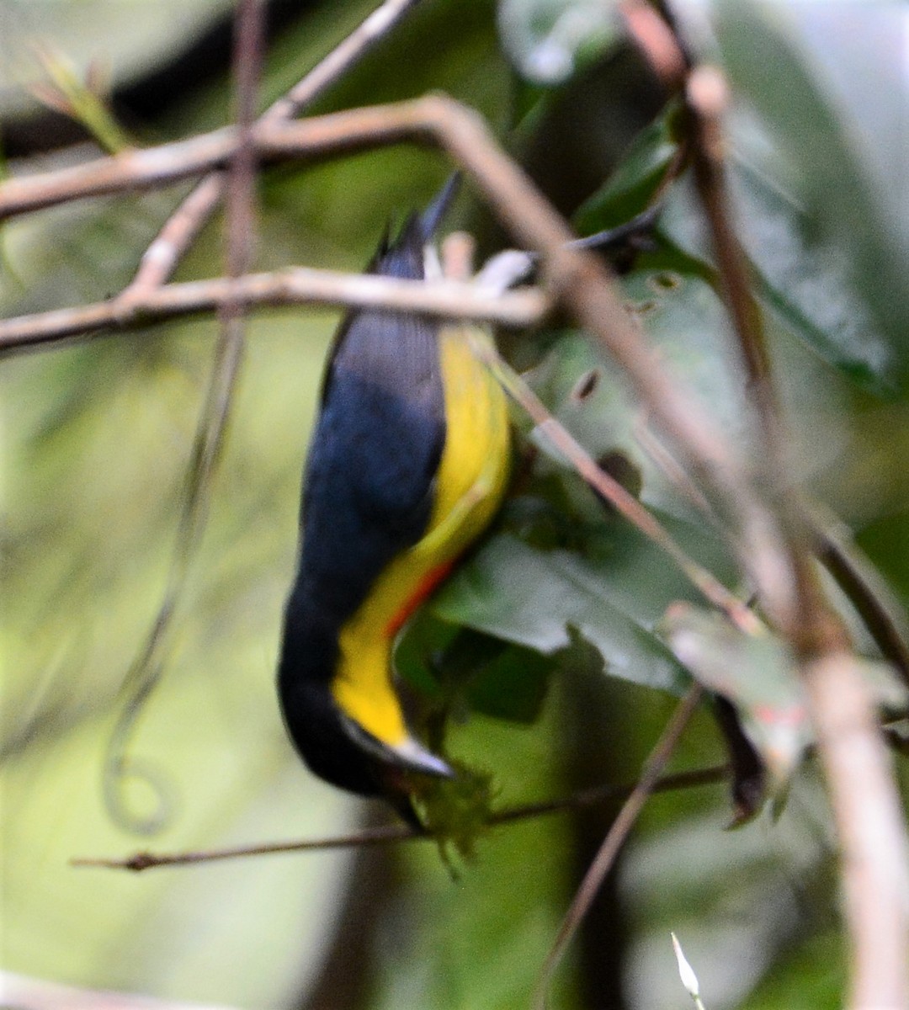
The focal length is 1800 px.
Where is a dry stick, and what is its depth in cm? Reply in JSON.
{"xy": [408, 830], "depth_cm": 25.6}
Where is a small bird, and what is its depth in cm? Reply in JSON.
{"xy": [384, 524], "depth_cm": 29.8}
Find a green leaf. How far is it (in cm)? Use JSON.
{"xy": [575, 598], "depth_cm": 23.1}
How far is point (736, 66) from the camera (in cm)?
18.3
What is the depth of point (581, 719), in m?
0.320
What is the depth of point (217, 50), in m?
0.361
